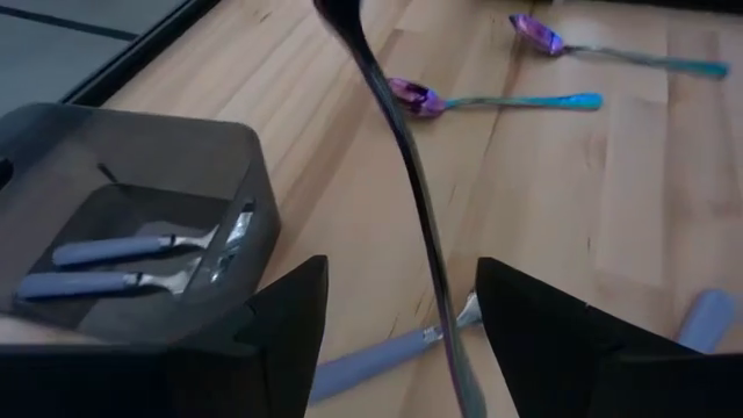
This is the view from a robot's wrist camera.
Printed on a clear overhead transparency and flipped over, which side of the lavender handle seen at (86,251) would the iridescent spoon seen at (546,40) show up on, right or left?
left
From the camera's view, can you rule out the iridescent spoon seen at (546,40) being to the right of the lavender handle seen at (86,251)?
no
